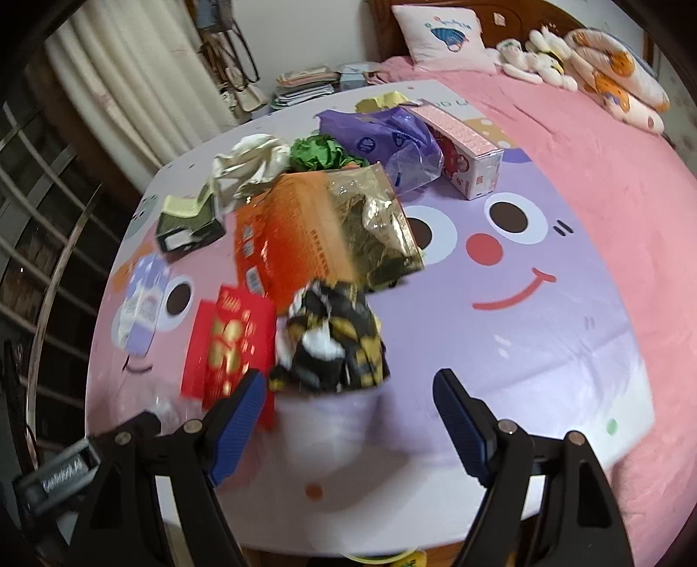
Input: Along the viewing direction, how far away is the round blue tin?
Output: I can't spot any round blue tin.
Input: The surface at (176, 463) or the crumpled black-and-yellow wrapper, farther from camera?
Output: In terms of distance to the camera, between the surface at (176, 463) and the crumpled black-and-yellow wrapper the larger belongs to the crumpled black-and-yellow wrapper.
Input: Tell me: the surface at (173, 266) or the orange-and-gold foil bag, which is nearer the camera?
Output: Between the orange-and-gold foil bag and the surface at (173, 266), the nearer to the camera turns out to be the orange-and-gold foil bag.
